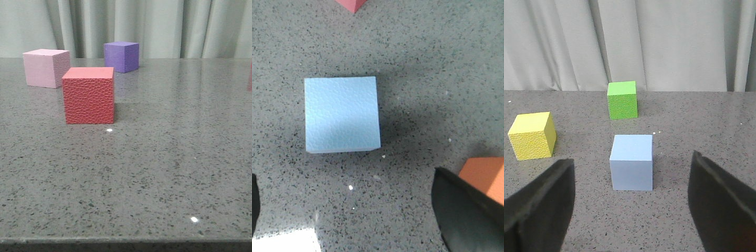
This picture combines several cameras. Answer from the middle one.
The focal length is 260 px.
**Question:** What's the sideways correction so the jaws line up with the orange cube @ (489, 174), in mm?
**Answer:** right 115

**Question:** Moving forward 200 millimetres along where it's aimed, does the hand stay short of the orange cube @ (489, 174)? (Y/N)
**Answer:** N

